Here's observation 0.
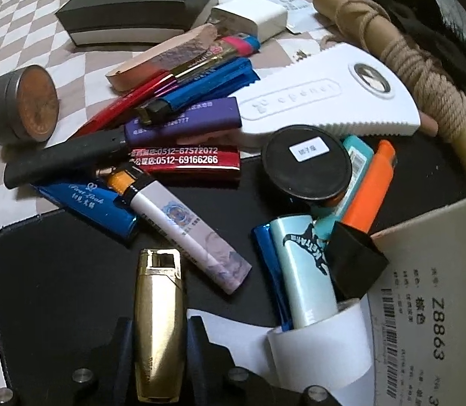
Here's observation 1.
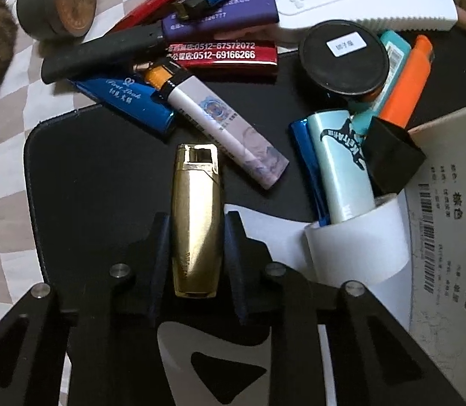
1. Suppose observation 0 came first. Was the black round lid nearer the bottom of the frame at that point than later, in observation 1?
yes
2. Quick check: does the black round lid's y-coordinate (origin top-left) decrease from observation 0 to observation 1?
yes
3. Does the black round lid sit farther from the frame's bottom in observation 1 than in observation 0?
yes
